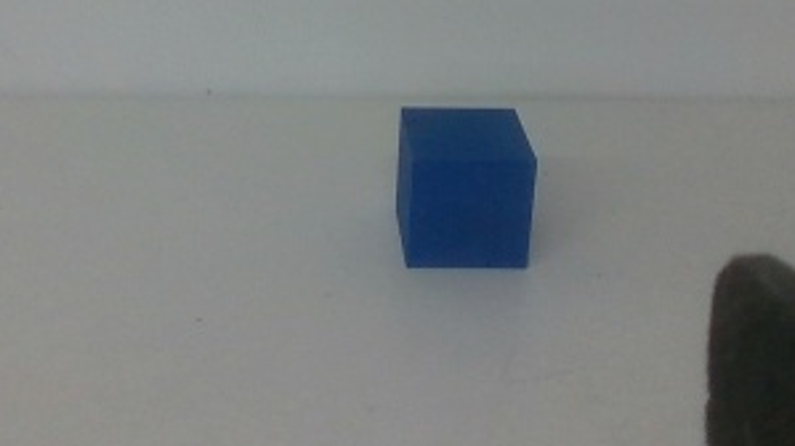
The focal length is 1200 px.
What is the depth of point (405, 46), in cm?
65.2
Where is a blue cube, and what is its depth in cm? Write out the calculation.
Pixel: (463, 152)
Edges: (466, 110), (466, 266)
Apparent size = 266 - 110 = 156 px
True size: about 6.9 cm
Distance = focal length * true size / apparent size = 1200 * 6.9 / 156 = 53.1 cm
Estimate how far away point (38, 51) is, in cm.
65.5
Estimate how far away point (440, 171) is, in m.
0.483
